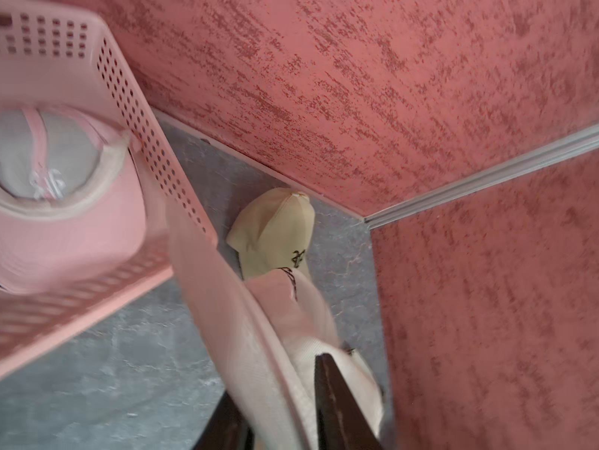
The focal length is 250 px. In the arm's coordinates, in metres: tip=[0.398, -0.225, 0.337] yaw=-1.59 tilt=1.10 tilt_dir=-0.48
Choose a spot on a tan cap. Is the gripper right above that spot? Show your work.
Tan cap: at (272, 230)
Spot straight below the gripper: (115, 360)
Gap right in the picture ~ 0.176 m
Gap up in the picture ~ 0.188 m
Picture right, in the arm's axes = (cos(yaw), sin(yaw)) = (cos(-1.59), sin(-1.59)) = (-0.019, -1.000)
Picture up, in the arm's axes = (-sin(yaw), cos(yaw)) = (1.000, -0.019)
Move = gap right * picture right + gap up * picture up = 0.176 * (-0.019, -1.000) + 0.188 * (1.000, -0.019) = (0.185, -0.180) m
New position = tip + move = (0.398, -0.225) + (0.185, -0.180) = (0.583, -0.405) m
Distance to move = sqrt(0.185**2 + (-0.180)**2) = 0.258 m
Lined up (within 0.02 m)? 0.258 >= 0.02, so no
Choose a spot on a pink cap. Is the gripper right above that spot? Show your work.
Pink cap: at (58, 233)
Spot straight below the gripper: (115, 360)
Gap right in the picture ~ -0.094 m
Gap up in the picture ~ 0.127 m
Picture right, in the arm's axes = (cos(yaw), sin(yaw)) = (cos(-1.59), sin(-1.59)) = (-0.019, -1.000)
Picture up, in the arm's axes = (-sin(yaw), cos(yaw)) = (1.000, -0.019)
Move = gap right * picture right + gap up * picture up = -0.094 * (-0.019, -1.000) + 0.127 * (1.000, -0.019) = (0.129, 0.092) m
New position = tip + move = (0.398, -0.225) + (0.129, 0.092) = (0.527, -0.133) m
Distance to move = sqrt(0.129**2 + 0.092**2) = 0.158 m
Lined up (within 0.02 m)? 0.158 >= 0.02, so no
